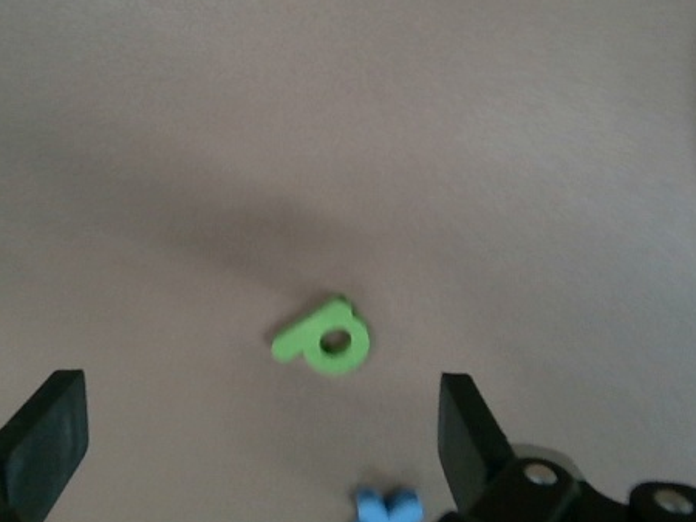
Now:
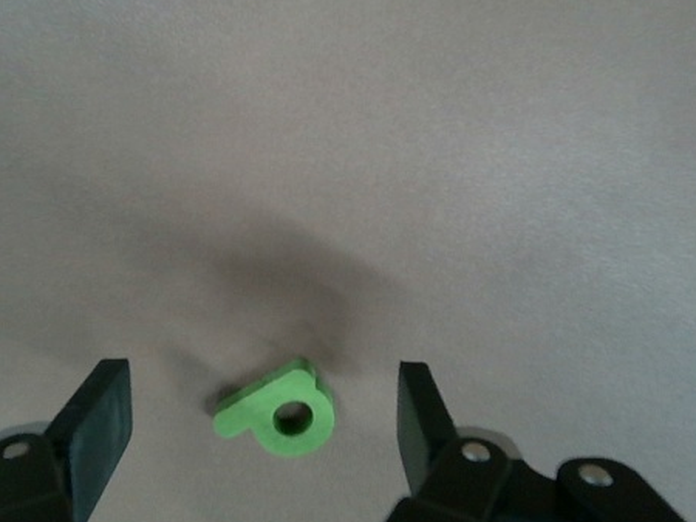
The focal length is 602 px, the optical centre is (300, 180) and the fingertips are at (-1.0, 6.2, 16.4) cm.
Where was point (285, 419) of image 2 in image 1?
[329, 343]
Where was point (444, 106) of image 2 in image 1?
[444, 83]
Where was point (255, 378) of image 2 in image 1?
[302, 311]
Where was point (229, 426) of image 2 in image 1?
[284, 350]
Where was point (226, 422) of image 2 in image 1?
[281, 346]
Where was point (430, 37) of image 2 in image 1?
[429, 28]
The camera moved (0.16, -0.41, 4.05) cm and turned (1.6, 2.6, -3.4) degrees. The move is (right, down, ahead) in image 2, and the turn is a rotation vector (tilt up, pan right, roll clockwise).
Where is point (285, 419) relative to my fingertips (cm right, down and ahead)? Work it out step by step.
Match in image 1: (329, 343)
Lens distortion: small
With the camera's turn undone = (329, 343) rotated by (-1.6, -2.6, 3.4) degrees = (292, 362)
Disparity in y = 362 - 419 = -57 px
Pixels from centre = 362 - 180 = 182 px
Depth = (focal length * move down - pixels from centre * move ahead) / disparity = (602 * (-0.41) - 182 * 4.05) / (-57) = (-246.82 - 737.1) / (-57) = -983.92 / (-57) = 17.3 cm
Right of the camera = (x - centre x) * depth / focal length = (285 - 300) * 17.3 / 602 = -0.4 cm
Down from the camera = (y - centre y) * depth / focal length = (419 - 180) * 17.3 / 602 = 6.9 cm
From the fingertips = (right, down, depth) - fingertips = (-0.4, 6.9, 17.3) - (-1.0, 6.2, 16.4) = (0.6, 0.7, 0.9) cm
Between the fingers? maybe
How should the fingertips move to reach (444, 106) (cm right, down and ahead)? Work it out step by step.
Match in image 1: (444, 83)
Lens distortion: small
With the camera's turn undone = (444, 83) rotated by (-1.6, -2.6, 3.4) degrees = (420, 109)
Disparity in x = 420 - 444 = -24 px
Pixels from centre = 420 - 300 = 120 px
Depth = (focal length * move right - pixels from centre * move ahead) / disparity = (602 * 0.16 - 120 * 4.05) / (-24) = (96.32 - 486) / (-24) = -389.68 / (-24) = 16.2 cm
Right of the camera = (x - centre x) * depth / focal length = (444 - 300) * 16.2 / 602 = 3.9 cm
Down from the camera = (y - centre y) * depth / focal length = (106 - 180) * 16.2 / 602 = -2.0 cm
From the fingertips = (right, down, depth) - fingertips = (3.9, -2.0, 16.2) - (-1.0, 6.2, 16.4) = (4.9, -8.2, -0.2) cm
Between the fingers? no
